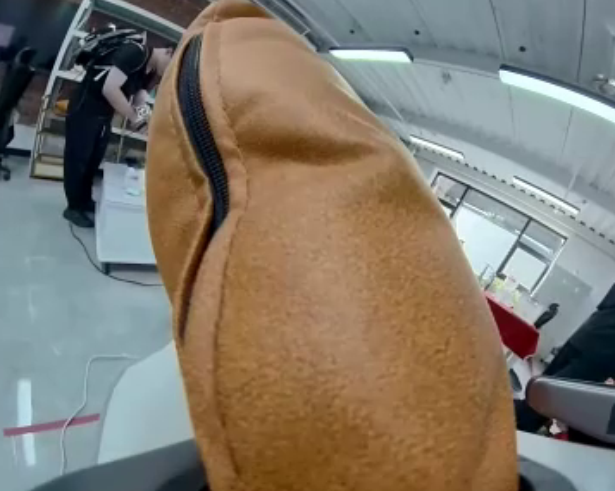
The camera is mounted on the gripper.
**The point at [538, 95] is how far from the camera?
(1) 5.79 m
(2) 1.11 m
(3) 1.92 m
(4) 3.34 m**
3

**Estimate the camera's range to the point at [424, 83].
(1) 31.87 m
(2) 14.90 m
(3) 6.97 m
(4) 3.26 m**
4

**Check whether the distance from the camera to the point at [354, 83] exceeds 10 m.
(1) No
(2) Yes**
1

